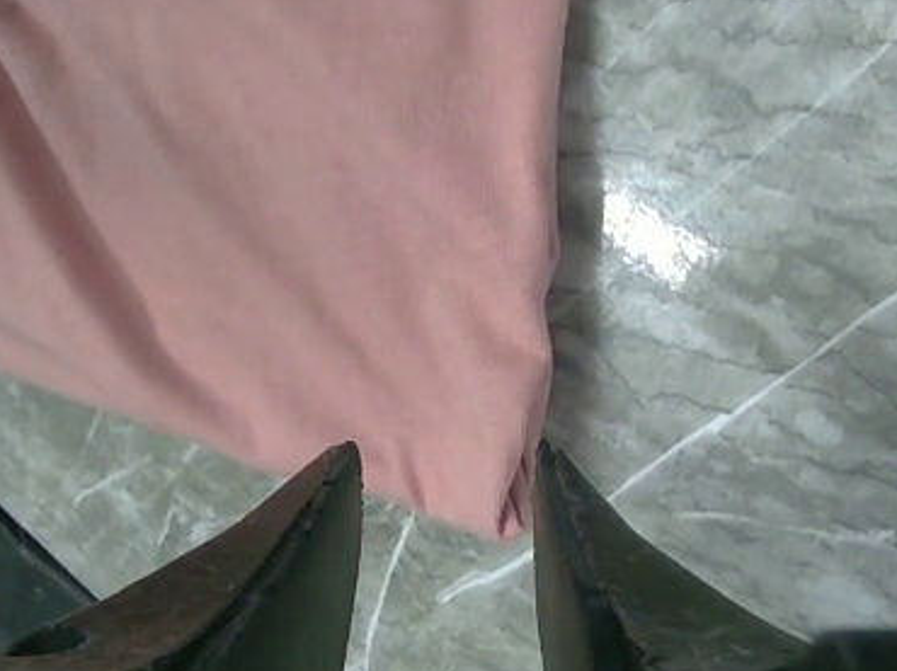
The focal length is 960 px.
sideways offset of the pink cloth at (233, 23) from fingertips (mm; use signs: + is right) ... -56
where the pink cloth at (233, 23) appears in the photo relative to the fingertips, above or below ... above
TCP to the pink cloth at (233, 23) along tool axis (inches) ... 5.2
